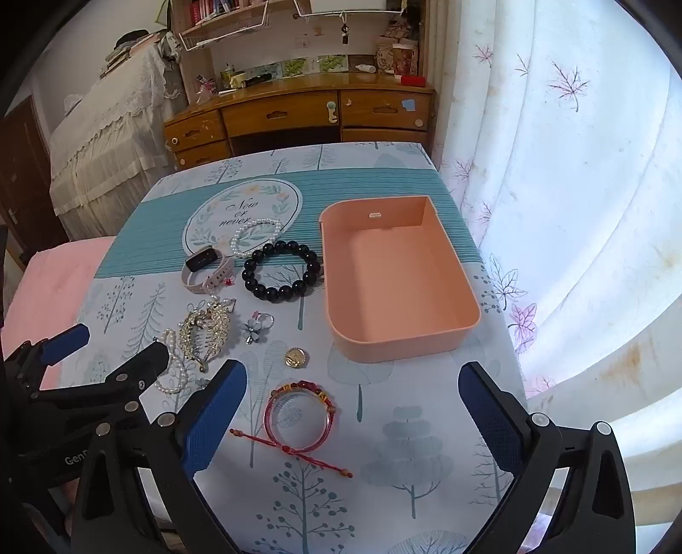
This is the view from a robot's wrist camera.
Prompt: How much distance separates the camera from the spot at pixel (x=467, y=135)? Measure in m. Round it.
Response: ~0.55 metres

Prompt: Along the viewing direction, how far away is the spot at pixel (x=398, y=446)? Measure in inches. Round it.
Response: ~7 inches

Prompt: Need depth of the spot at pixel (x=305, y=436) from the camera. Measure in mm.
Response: ~196 millimetres

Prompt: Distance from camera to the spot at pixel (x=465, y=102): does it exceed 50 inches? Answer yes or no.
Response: No

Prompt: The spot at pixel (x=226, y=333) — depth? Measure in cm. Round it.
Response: ~25 centimetres

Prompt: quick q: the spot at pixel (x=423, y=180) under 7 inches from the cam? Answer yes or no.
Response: No

